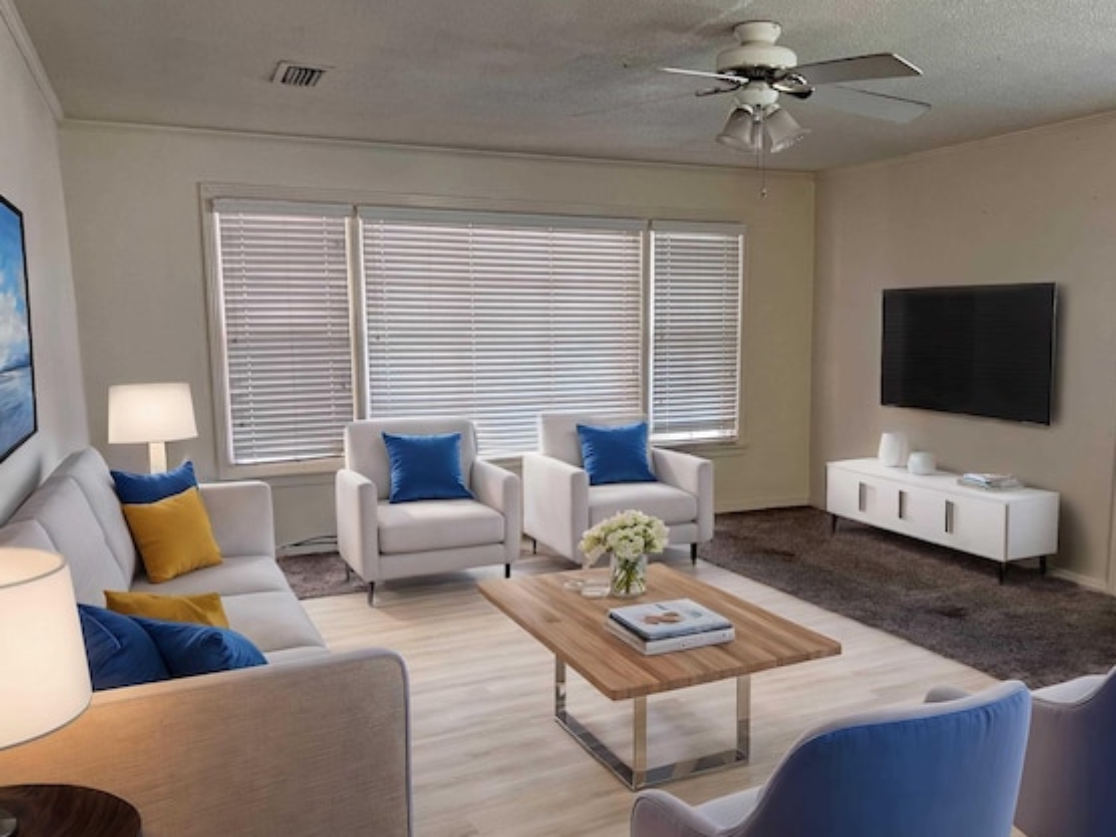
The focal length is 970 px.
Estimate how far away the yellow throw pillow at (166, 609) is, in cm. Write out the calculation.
Edges: (104, 596), (225, 610)
Physical size: about 32.7 cm
Size in pixels = sqrt((225 - 104)^2 + (610 - 596)^2) = 122 px
Distance = focal length * physical size / size in pixels = 970 * 32.7 / 122 = 260.0 cm
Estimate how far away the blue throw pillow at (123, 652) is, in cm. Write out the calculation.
Edges: (82, 603), (98, 691)
Physical size: about 19.3 cm
Size in pixels = sqrt((98 - 82)^2 + (691 - 603)^2) = 89 px
Distance = focal length * physical size / size in pixels = 970 * 19.3 / 89 = 210.3 cm
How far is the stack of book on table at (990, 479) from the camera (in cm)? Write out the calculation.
Edges: (958, 479), (1021, 483)
Physical size: about 36.5 cm
Size in pixels = sqrt((1021 - 958)^2 + (483 - 479)^2) = 63 px
Distance = focal length * physical size / size in pixels = 970 * 36.5 / 63 = 562.0 cm
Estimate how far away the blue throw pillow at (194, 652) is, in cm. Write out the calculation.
Edges: (137, 620), (266, 662)
Physical size: about 30.7 cm
Size in pixels = sqrt((266 - 137)^2 + (662 - 620)^2) = 136 px
Distance = focal length * physical size / size in pixels = 970 * 30.7 / 136 = 219.0 cm
